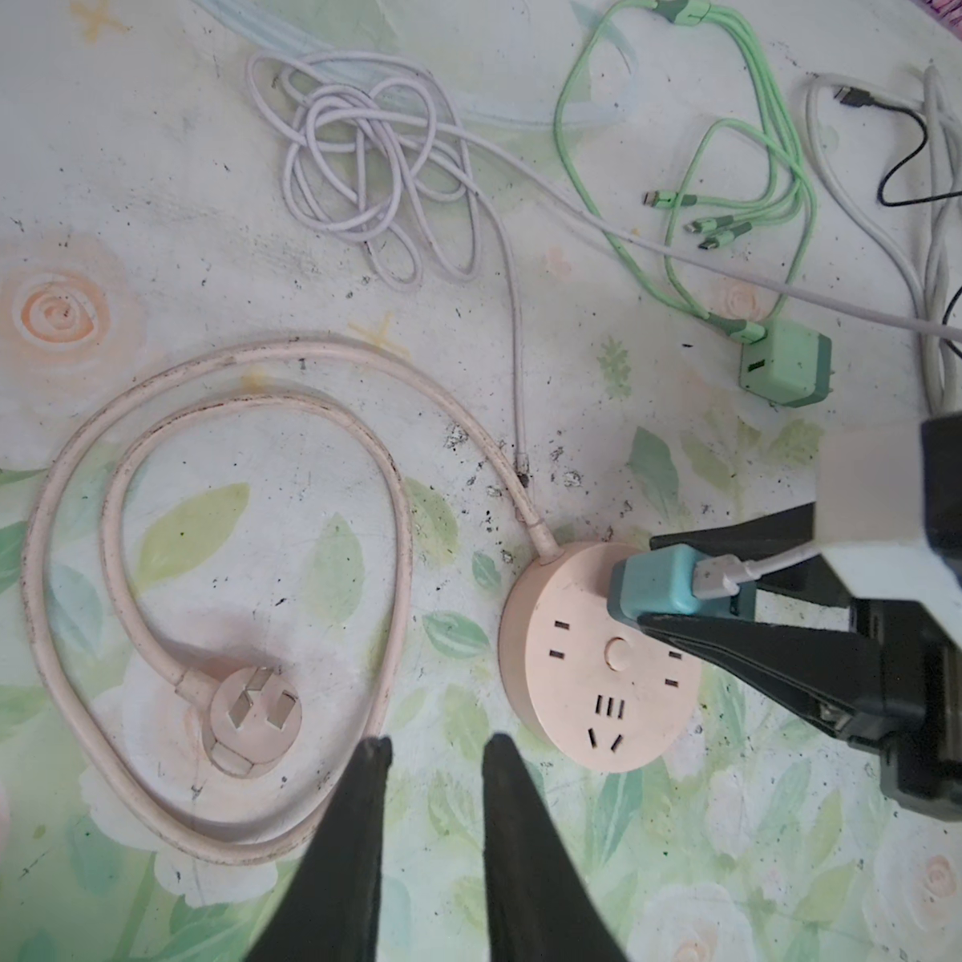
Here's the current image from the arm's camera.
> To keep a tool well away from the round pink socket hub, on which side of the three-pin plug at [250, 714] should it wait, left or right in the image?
left
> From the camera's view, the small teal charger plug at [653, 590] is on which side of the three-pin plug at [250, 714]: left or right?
right
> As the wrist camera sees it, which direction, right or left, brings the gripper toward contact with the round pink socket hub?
right
